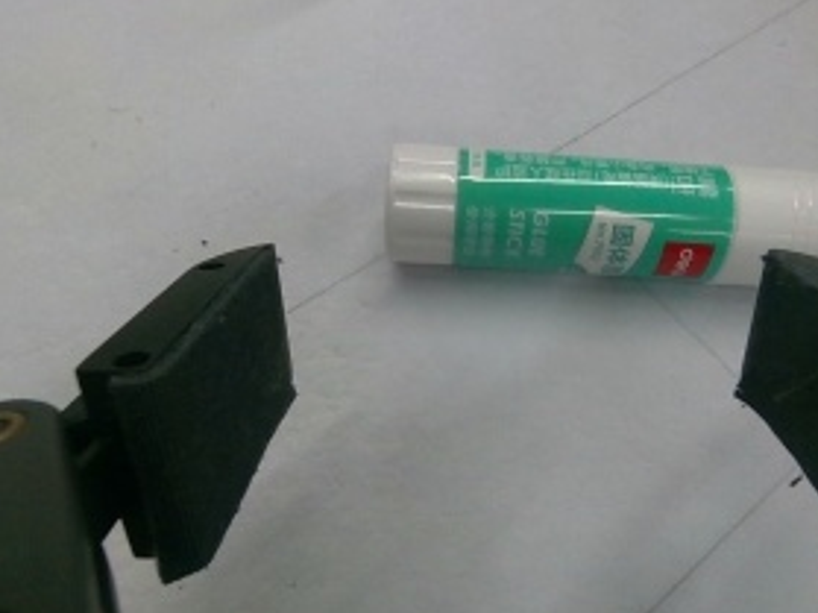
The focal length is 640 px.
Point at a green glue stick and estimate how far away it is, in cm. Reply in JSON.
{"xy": [508, 209], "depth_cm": 12.7}
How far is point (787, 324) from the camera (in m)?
0.09
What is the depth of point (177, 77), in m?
0.17
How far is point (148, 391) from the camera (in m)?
0.07
